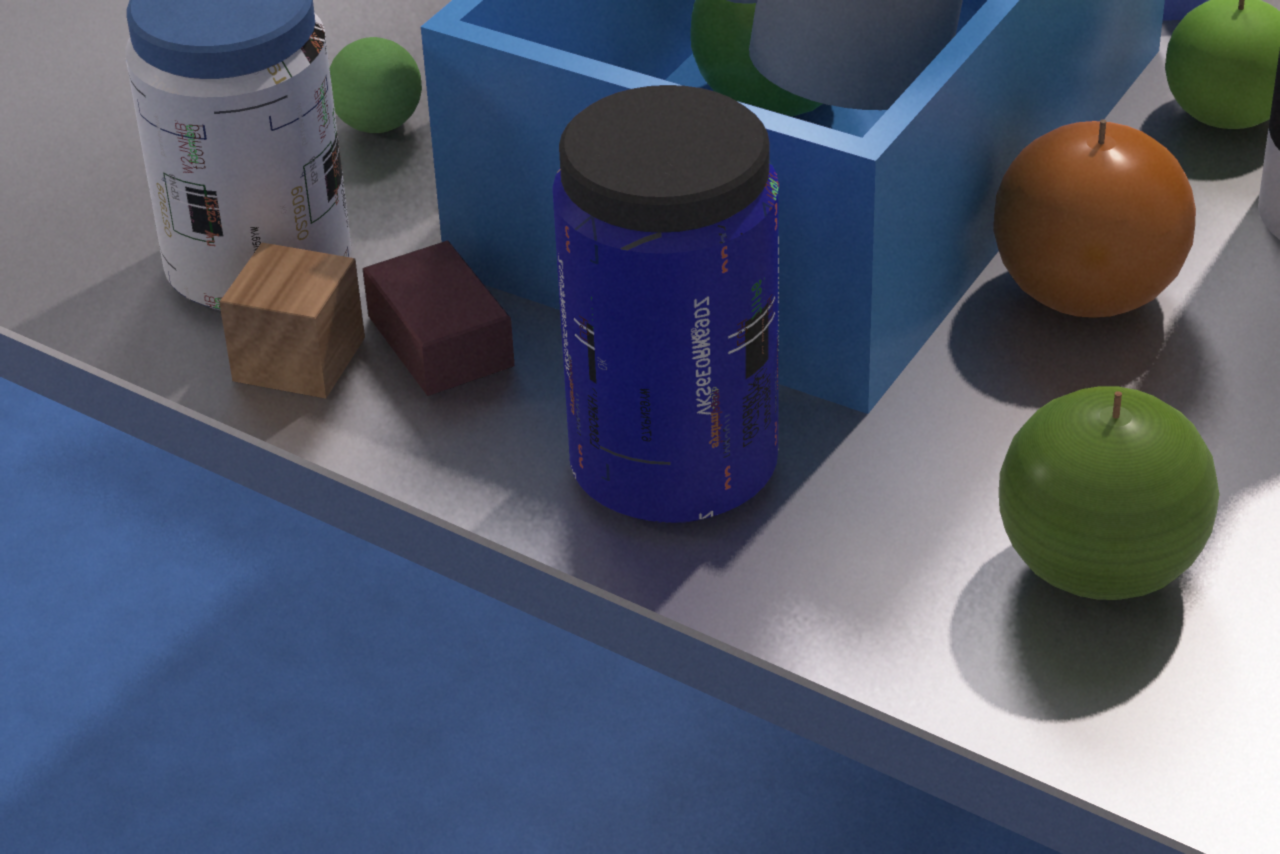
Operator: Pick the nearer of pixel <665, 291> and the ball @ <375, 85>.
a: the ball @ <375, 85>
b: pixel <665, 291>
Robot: b
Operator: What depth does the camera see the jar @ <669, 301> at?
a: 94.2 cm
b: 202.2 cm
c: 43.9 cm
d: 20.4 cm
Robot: a
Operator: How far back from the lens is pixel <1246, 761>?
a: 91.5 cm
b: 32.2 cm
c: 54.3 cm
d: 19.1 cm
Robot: a
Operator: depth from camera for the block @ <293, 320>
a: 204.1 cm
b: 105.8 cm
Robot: b
